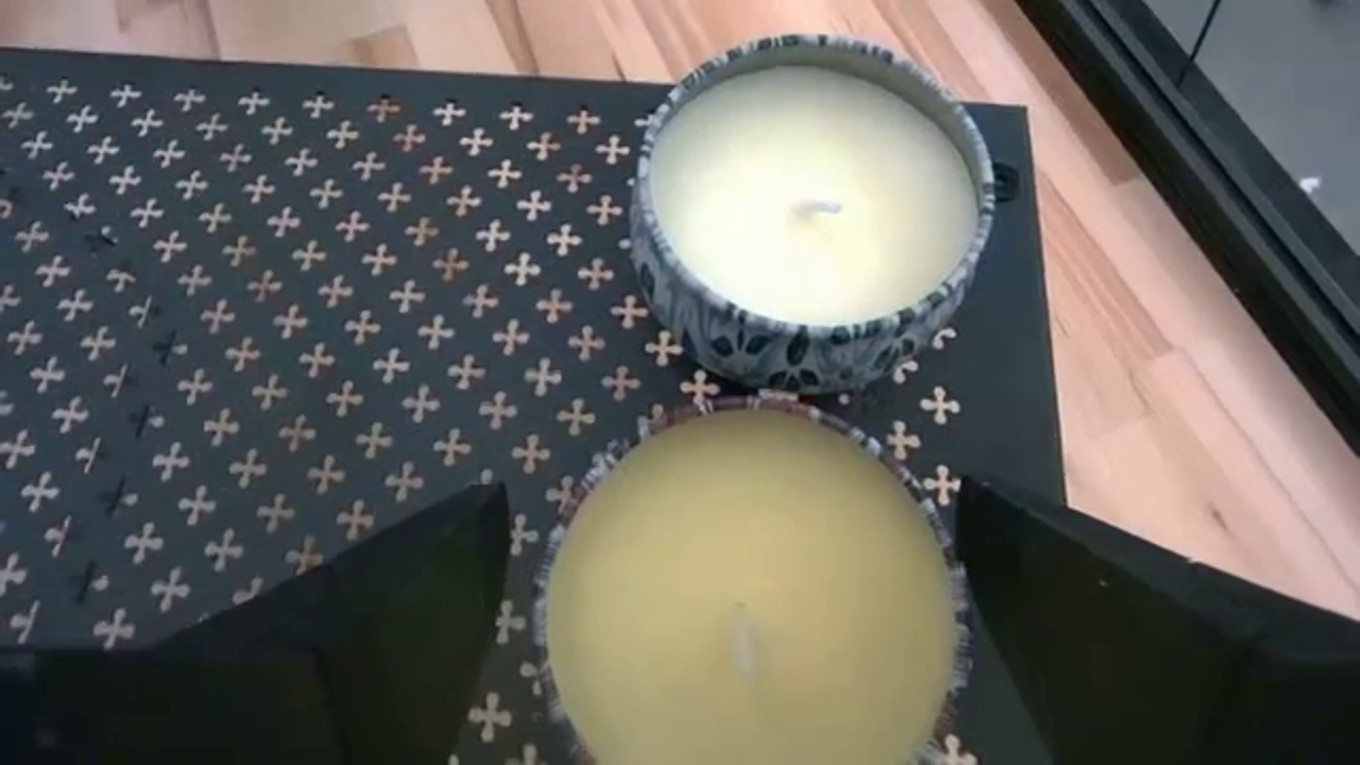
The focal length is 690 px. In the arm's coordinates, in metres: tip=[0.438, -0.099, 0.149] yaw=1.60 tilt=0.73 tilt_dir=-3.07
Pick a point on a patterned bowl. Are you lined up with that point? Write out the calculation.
Patterned bowl: at (768, 351)
Going straight down, the gripper lands at: (740, 504)
Error right in the picture ≈ 0.005 m
Error up in the picture ≈ 0.023 m
Picture right, in the arm's axes = (cos(yaw), sin(yaw)) = (cos(1.60), sin(1.60)) = (-0.029, 1.000)
Picture up, in the arm's axes = (-sin(yaw), cos(yaw)) = (-1.000, -0.029)
Move = error right × picture right + error up × picture up = 0.005 × (-0.029, 1.000) + 0.023 × (-1.000, -0.029) = (-0.023, 0.004) m
Target = tip + move = (0.438, -0.099) + (-0.023, 0.004) = (0.415, -0.095) m
Distance to move = √((-0.023)² + 0.004²) = 0.023 m
Lined up (within 0.02 m)? 0.023 ≥ 0.02, so no
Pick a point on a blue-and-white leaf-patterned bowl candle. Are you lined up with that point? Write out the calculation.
Blue-and-white leaf-patterned bowl candle: at (810, 215)
Going straight down, the gripper lands at: (740, 504)
Error right in the picture ≈ 0.012 m
Error up in the picture ≈ 0.046 m
Picture right, in the arm's axes = (cos(yaw), sin(yaw)) = (cos(1.60), sin(1.60)) = (-0.029, 1.000)
Picture up, in the arm's axes = (-sin(yaw), cos(yaw)) = (-1.000, -0.029)
Move = error right × picture right + error up × picture up = 0.012 × (-0.029, 1.000) + 0.046 × (-1.000, -0.029) = (-0.046, 0.011) m
Target = tip + move = (0.438, -0.099) + (-0.046, 0.011) = (0.392, -0.088) m
Distance to move = √((-0.046)² + 0.011²) = 0.047 m
Lined up (within 0.02 m)? 0.047 ≥ 0.02, so no
